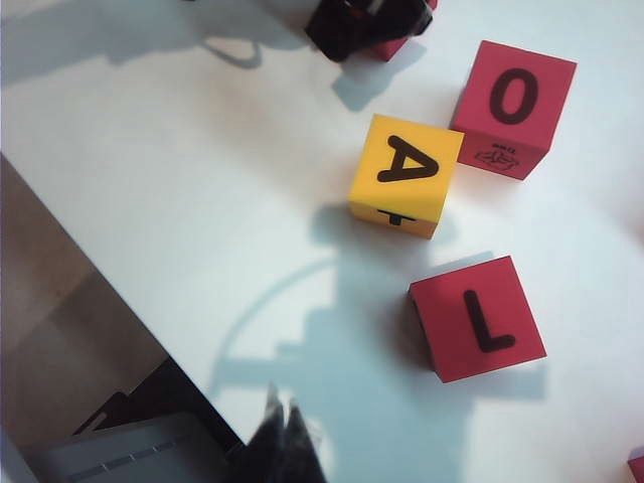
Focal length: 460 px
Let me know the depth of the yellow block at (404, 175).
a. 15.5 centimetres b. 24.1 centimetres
b.
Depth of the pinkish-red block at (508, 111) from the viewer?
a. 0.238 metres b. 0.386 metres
a.
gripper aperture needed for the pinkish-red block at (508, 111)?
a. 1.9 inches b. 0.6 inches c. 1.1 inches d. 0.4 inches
a.
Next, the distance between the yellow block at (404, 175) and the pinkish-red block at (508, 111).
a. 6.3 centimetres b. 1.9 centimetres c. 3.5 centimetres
a.
